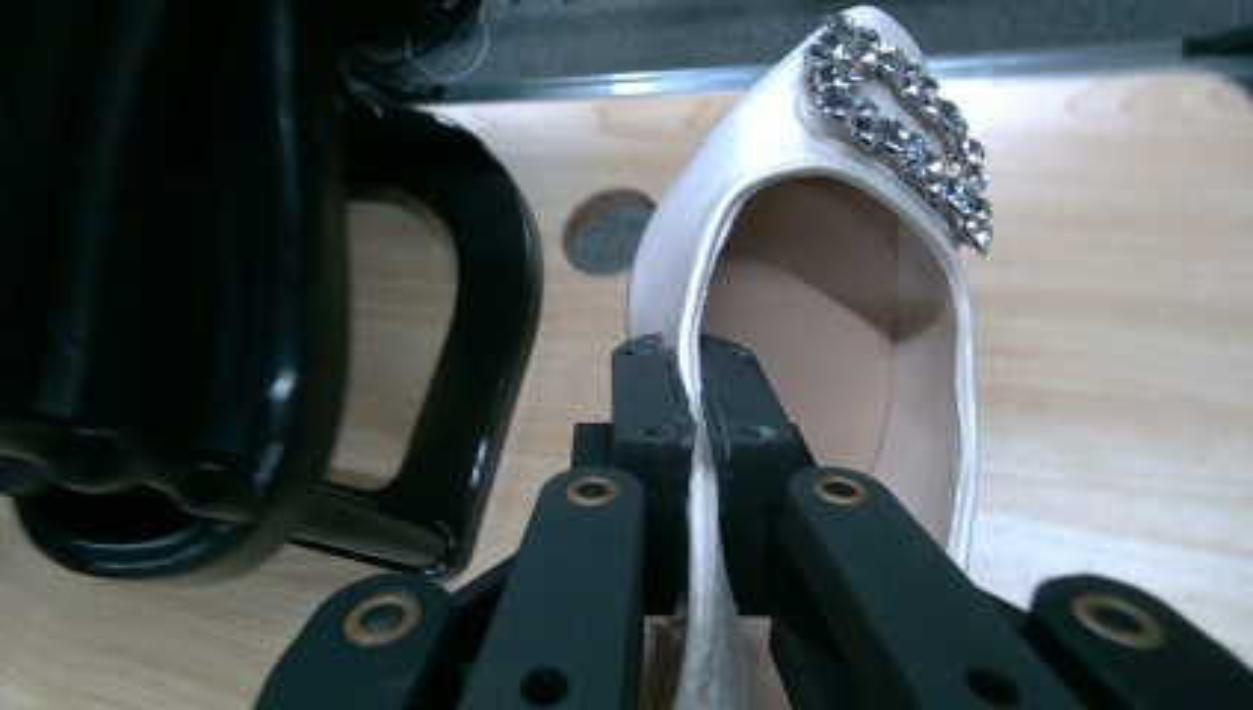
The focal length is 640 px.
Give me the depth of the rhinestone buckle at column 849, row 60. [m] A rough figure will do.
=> Looks like 0.13 m.
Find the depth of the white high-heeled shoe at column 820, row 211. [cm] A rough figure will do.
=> That's 16 cm.
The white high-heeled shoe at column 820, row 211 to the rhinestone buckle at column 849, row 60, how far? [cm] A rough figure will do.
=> Approximately 4 cm.
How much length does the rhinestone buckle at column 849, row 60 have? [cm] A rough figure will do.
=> Around 5 cm long.
